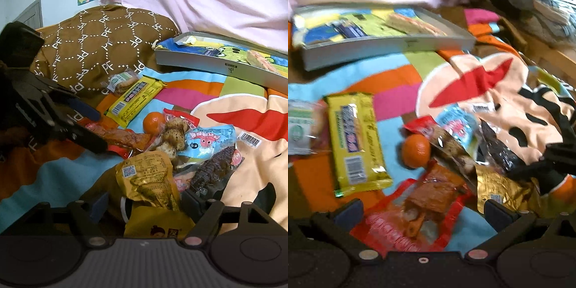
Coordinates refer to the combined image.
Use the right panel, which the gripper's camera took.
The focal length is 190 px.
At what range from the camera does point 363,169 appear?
0.525ft

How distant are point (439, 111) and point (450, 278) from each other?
0.244 meters

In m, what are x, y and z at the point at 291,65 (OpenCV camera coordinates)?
(-0.197, -0.117, 0.193)

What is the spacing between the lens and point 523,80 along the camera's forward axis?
338mm

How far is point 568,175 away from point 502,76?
242 mm

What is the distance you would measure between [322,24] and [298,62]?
0.513ft

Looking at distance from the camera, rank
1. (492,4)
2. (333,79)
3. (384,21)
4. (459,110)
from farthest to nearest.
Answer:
(492,4), (384,21), (459,110), (333,79)

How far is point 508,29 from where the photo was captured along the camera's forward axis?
0.409 m

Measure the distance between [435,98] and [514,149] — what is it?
0.455ft

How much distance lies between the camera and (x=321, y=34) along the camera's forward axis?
0.250 meters

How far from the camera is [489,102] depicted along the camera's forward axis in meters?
0.316

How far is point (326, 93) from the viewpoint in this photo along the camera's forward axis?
8.29 inches

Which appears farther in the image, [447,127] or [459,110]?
[459,110]

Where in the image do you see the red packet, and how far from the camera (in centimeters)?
(421,208), 15.0 centimeters

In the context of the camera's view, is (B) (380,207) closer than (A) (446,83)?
Yes

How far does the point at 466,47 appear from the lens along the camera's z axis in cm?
37.0

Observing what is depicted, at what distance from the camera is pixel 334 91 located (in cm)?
21.5

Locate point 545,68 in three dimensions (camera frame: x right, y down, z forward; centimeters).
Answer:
(37.3, -25.5, 49.7)
